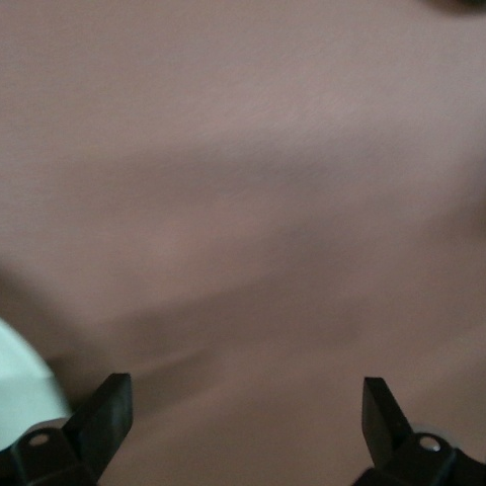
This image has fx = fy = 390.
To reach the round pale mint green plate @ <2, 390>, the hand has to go left.
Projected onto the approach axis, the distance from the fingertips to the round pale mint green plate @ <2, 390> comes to 0.6 cm.
